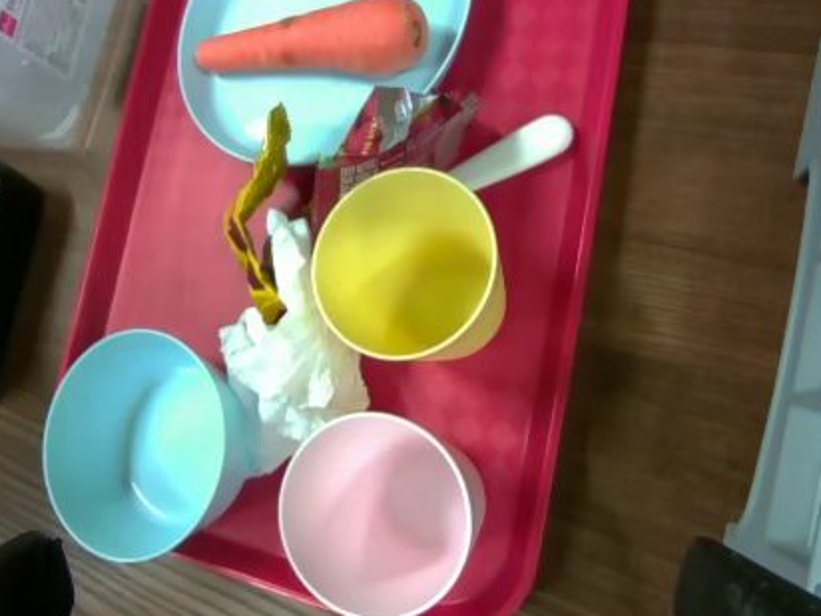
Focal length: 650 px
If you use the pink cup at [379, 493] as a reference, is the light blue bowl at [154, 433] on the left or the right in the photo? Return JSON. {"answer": "left"}
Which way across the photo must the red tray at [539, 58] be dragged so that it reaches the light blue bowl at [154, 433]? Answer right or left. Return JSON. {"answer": "left"}
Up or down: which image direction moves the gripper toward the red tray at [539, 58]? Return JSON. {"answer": "up"}
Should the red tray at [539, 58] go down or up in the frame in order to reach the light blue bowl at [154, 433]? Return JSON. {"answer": "down"}
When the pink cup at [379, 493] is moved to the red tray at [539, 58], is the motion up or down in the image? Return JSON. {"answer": "up"}
